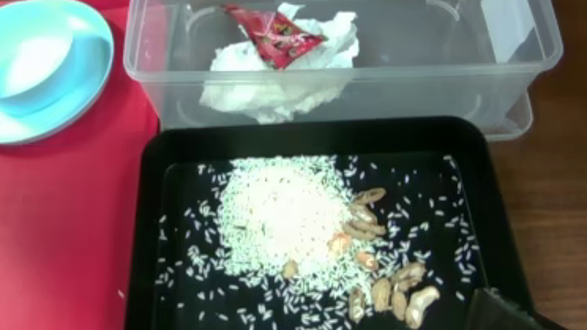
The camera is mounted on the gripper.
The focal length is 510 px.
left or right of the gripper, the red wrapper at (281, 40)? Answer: right
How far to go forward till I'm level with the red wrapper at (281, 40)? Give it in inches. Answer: about 14.4in
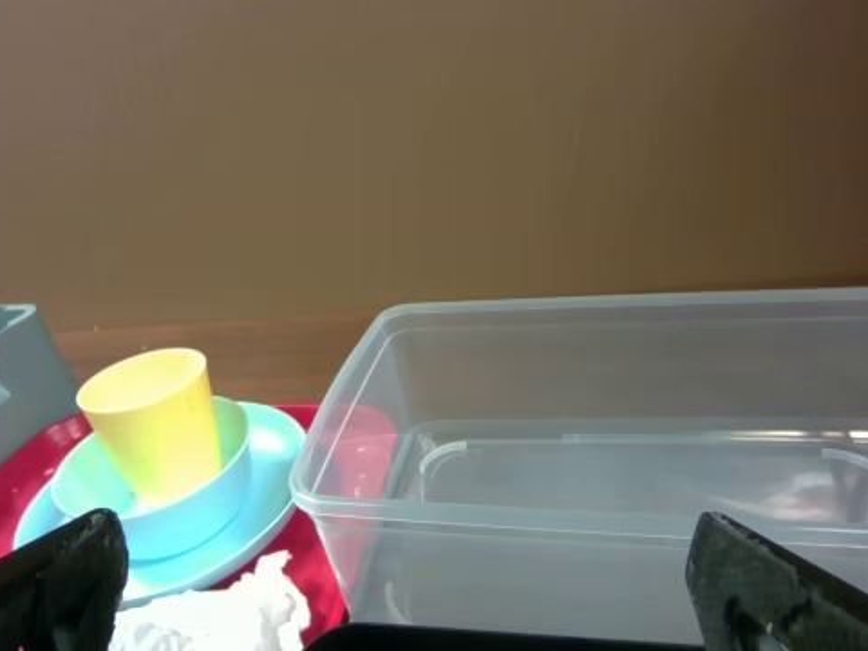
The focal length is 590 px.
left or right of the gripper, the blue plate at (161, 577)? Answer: left
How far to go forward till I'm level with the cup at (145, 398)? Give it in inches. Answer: about 9.1in
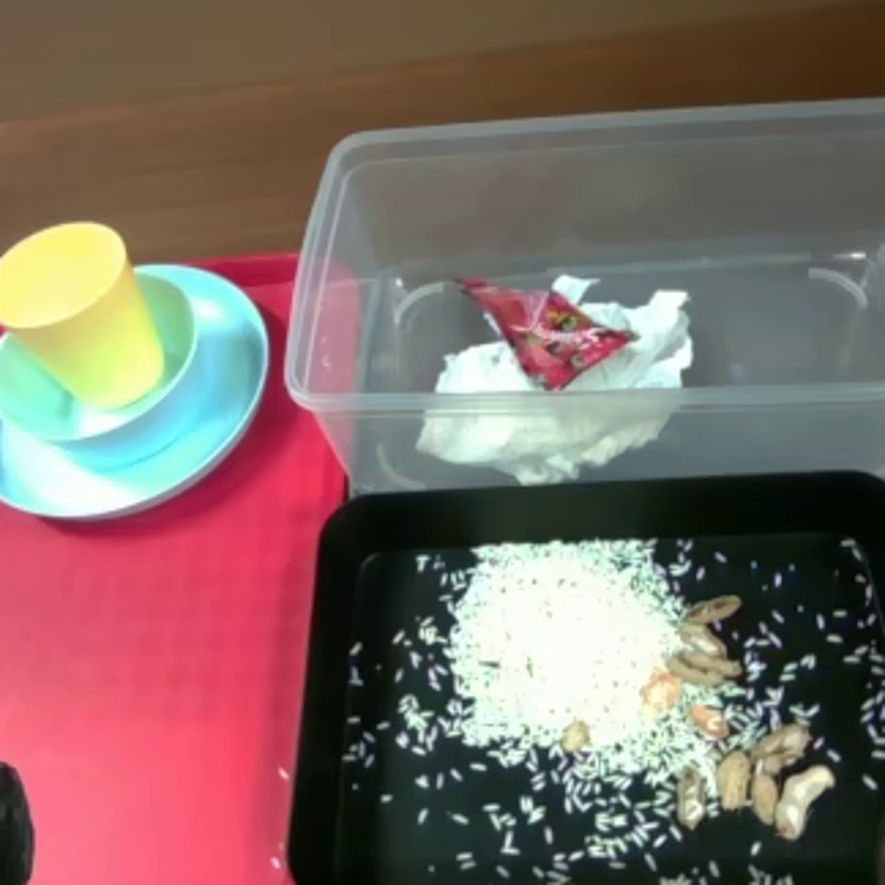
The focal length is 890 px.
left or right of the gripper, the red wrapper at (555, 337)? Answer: right
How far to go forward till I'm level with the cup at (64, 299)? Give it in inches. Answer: about 15.0in
